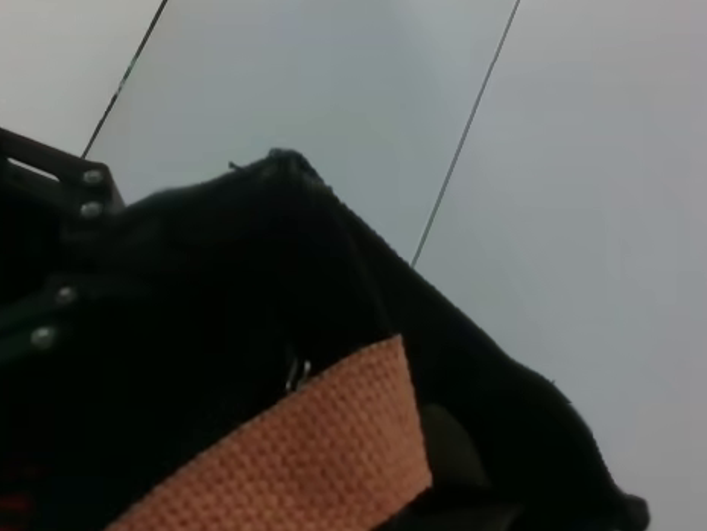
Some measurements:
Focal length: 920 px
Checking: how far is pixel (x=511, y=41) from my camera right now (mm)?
690 mm.

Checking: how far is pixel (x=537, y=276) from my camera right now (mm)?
602 mm.

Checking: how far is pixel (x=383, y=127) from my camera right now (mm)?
697 mm.

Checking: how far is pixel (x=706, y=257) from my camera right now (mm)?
571 mm.

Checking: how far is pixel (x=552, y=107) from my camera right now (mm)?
653 mm.

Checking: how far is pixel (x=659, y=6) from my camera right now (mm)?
660 mm.

